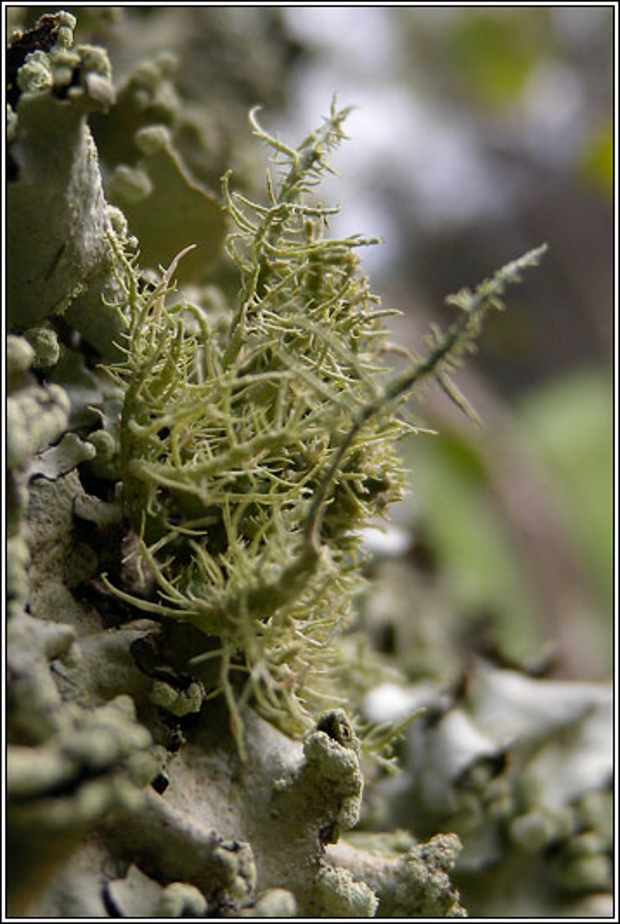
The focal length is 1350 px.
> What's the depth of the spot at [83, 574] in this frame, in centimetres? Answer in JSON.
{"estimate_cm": 6.4}
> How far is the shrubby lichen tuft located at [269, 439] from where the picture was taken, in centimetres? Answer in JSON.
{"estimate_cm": 6.0}
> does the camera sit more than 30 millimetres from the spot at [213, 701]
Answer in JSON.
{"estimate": true}
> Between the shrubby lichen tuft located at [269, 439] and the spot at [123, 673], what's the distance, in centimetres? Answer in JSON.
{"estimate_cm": 1.2}
